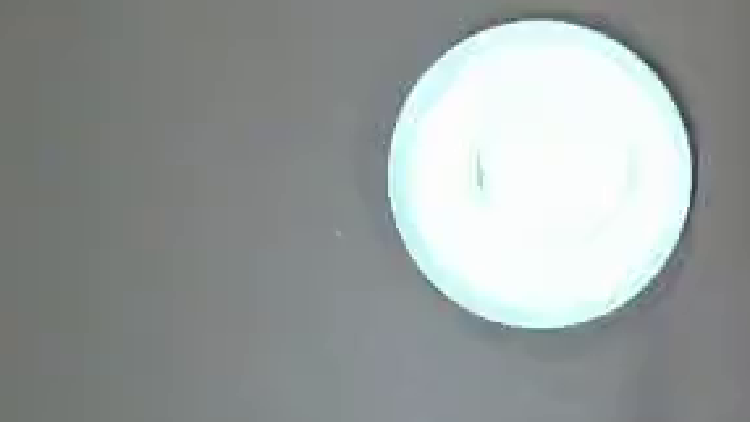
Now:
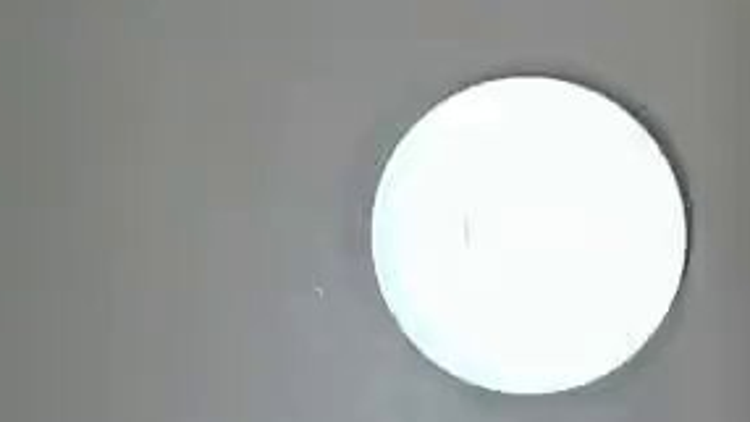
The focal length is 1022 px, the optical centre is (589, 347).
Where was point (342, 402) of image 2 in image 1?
[363, 339]
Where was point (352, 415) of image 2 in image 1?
[373, 352]
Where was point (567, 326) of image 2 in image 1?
[579, 264]
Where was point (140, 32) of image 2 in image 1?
out of view
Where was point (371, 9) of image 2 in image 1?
out of view
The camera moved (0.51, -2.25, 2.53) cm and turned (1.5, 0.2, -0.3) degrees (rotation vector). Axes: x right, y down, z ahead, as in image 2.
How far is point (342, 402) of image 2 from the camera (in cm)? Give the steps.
Same point in image 1: (363, 339)
Lens distortion: small
Corrected for the turn = (363, 339) rotated by (-1.5, -0.2, 0.3) degrees = (359, 365)
Parallax in y = 365 − 402 = -37 px
Pixels from centre = 365 − 347 = 18 px
Depth = (focal length × move down − pixels from centre × move ahead) / parallax = (1022 × (-2.25) − 18 × 2.53) / (-37) = (-2299.5 − 45.54) / (-37) = -2345.04 / (-37) = 63.4 cm
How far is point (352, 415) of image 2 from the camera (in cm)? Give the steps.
Same point in image 1: (373, 352)
Lens distortion: small
Corrected for the turn = (373, 352) rotated by (-1.5, -0.2, 0.3) degrees = (369, 378)
Parallax in y = 378 − 415 = -37 px
Pixels from centre = 378 − 347 = 31 px
Depth = (focal length × move down − pixels from centre × move ahead) / parallax = (1022 × (-2.25) − 31 × 2.53) / (-37) = (-2299.5 − 78.43) / (-37) = -2377.93 / (-37) = 64.3 cm
